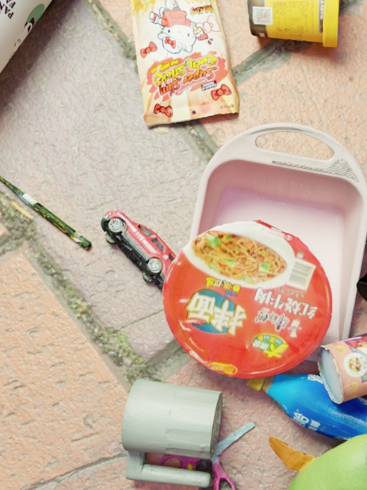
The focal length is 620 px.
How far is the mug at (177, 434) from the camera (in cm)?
74.2
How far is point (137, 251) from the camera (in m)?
0.76
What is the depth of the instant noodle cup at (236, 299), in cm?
72.7
